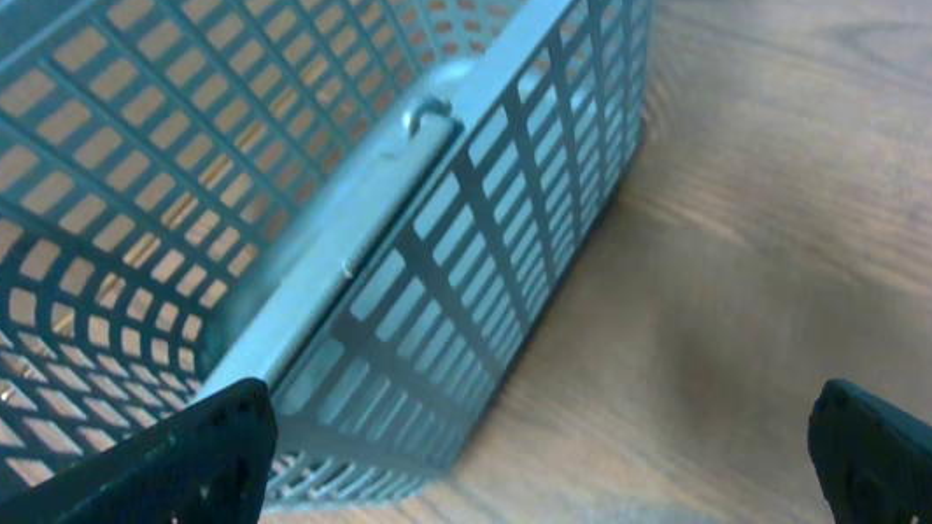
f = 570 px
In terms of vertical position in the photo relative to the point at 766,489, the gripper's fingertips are further up.
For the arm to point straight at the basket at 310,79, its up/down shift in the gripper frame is 3.4 cm down.
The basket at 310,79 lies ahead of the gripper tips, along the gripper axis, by 38.1 cm.
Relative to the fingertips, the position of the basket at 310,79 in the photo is higher.
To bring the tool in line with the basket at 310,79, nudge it left.
